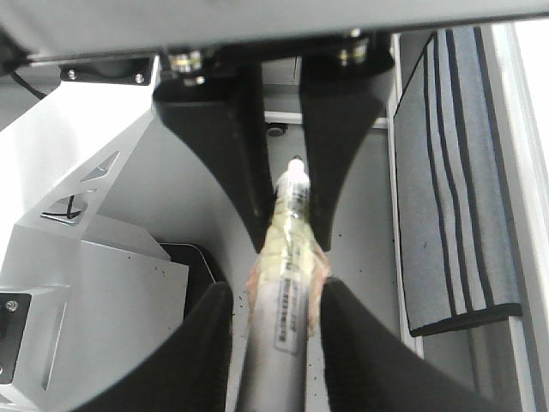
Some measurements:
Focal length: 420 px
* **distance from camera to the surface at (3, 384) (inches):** 13.3
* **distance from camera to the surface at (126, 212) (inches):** 45.8
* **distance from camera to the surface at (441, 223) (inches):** 20.7
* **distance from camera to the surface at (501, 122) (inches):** 14.1
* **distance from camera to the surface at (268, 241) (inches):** 5.0
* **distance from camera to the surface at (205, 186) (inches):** 47.1
